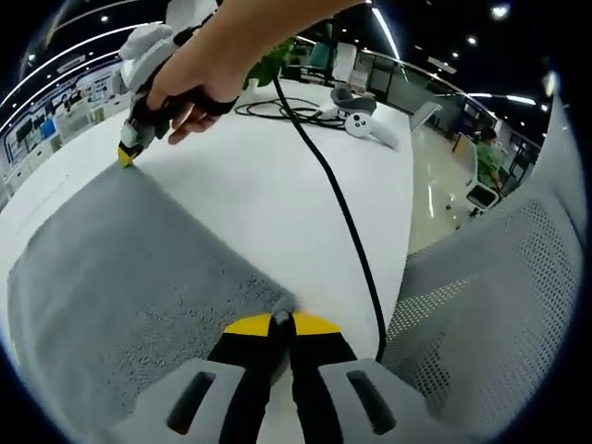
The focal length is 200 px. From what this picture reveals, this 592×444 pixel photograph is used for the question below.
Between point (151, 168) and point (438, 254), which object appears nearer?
point (438, 254)

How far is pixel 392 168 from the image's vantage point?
1.041 ft

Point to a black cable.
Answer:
(345, 213)

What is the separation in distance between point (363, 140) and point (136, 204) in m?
0.447

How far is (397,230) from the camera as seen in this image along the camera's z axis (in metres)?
0.203

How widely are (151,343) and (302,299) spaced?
0.387ft

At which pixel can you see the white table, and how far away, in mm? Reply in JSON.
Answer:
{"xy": [278, 194], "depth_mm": 218}

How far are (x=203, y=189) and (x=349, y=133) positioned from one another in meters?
0.358

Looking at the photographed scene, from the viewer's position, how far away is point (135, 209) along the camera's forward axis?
16.9 cm

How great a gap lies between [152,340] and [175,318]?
0.087 ft

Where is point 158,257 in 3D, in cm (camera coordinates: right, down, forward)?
(-11.2, 2.7, 13.9)

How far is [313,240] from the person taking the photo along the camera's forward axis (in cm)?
17.8

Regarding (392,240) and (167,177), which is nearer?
(392,240)

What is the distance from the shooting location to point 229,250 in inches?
6.24

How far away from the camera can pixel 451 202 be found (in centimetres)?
205.1

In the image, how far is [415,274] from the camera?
161mm

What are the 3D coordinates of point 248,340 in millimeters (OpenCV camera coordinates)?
(-19, 53, 78)

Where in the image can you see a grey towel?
(120, 268)

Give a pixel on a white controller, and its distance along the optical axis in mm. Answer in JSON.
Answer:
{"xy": [370, 125], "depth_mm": 378}

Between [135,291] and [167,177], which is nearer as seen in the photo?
[135,291]

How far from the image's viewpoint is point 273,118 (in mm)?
418
